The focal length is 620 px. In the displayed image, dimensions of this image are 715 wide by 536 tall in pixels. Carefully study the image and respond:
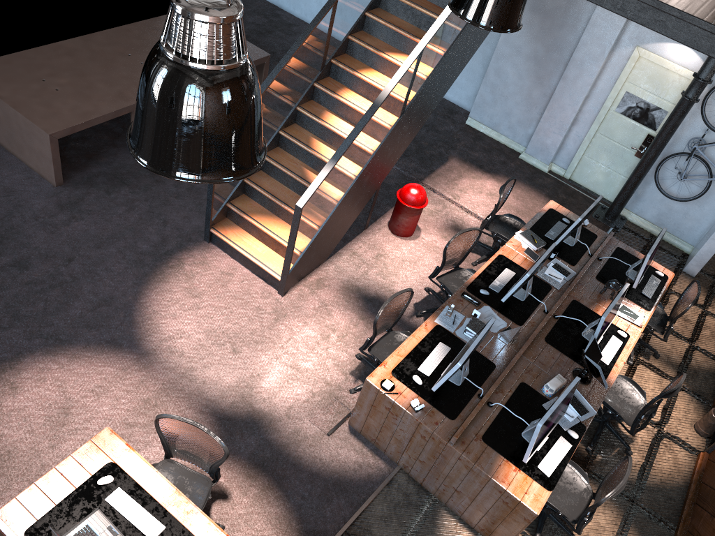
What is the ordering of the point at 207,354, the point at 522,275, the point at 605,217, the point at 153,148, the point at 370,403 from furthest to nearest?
the point at 605,217 > the point at 522,275 > the point at 207,354 > the point at 370,403 > the point at 153,148

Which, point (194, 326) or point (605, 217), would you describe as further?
point (605, 217)

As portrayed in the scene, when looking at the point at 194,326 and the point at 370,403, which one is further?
the point at 194,326

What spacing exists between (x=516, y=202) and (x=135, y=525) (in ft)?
22.7

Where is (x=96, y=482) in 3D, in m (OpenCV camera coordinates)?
(-1.78, 1.47, 4.23)

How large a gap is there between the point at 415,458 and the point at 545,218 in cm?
372

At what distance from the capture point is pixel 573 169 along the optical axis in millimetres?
9868

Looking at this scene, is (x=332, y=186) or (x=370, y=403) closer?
(x=370, y=403)

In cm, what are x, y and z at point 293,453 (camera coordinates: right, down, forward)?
(-57, 166, 552)

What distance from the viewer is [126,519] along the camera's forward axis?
4104 mm

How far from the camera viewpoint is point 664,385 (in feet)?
23.6

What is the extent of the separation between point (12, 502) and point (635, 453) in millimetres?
5659

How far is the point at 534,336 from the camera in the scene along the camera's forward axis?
608 cm

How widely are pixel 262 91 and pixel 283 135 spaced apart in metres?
0.79

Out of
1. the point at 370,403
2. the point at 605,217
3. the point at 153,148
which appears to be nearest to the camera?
the point at 153,148

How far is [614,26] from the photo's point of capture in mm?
8435

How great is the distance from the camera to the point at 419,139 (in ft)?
32.3

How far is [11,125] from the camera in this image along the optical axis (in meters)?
7.12

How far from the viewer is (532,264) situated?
23.1ft

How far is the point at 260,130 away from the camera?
1.96m

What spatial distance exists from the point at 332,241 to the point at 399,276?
944mm

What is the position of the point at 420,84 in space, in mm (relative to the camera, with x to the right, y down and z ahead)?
(690, -2002, 6762)

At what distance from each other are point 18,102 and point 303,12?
6.42m
